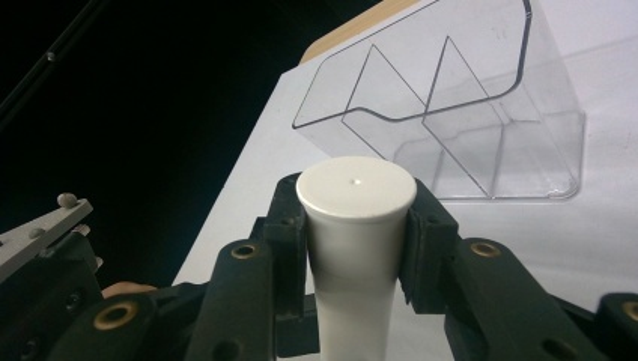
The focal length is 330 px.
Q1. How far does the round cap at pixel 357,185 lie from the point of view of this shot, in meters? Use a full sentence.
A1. The z-distance from the camera to the round cap at pixel 357,185 is 0.087 meters.

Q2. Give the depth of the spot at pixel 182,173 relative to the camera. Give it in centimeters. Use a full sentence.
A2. The camera sees the spot at pixel 182,173 at a depth of 103.3 centimeters.

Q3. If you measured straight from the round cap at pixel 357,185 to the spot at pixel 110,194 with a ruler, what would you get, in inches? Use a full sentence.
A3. From the round cap at pixel 357,185 to the spot at pixel 110,194 it is 40.3 inches.

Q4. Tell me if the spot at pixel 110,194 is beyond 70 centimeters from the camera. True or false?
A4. true

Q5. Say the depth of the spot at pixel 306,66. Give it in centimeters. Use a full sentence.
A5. In this image, the depth of the spot at pixel 306,66 is roughly 54.2 centimeters.

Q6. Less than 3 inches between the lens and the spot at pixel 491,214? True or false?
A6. false

